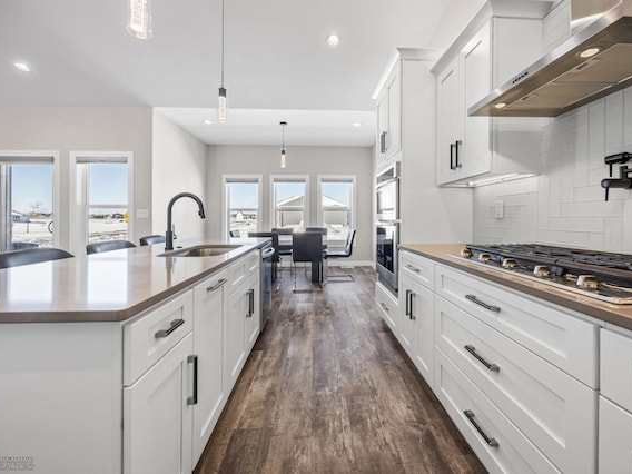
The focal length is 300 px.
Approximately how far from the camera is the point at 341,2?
9.49 feet

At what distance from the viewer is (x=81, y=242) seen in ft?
15.4

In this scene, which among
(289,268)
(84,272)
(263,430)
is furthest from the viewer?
(289,268)

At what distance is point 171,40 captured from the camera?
330cm

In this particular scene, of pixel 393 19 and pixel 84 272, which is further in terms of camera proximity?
pixel 393 19

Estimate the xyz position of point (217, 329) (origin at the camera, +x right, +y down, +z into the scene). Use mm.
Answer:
(-461, 438, 1427)

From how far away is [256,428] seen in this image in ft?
4.99

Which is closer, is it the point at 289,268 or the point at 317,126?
the point at 317,126

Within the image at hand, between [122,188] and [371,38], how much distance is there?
13.5 ft

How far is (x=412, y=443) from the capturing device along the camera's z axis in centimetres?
139

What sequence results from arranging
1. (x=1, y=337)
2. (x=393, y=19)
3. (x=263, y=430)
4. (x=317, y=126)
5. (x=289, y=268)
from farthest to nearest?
(x=289, y=268)
(x=317, y=126)
(x=393, y=19)
(x=263, y=430)
(x=1, y=337)

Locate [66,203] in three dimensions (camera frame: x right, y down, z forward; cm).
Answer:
(-373, -51, 460)

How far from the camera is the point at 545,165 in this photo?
170cm

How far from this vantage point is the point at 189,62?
3.56 meters

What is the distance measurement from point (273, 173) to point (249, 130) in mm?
1271

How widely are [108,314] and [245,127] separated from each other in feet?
17.4

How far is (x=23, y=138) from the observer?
4532mm

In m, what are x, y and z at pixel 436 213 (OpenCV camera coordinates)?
(0.97, -0.19, 2.37)

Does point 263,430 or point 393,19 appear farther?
point 393,19

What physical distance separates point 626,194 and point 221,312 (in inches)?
74.8

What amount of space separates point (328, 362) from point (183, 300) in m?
1.50

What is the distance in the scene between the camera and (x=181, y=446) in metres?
1.04

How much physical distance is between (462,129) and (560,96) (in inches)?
25.3
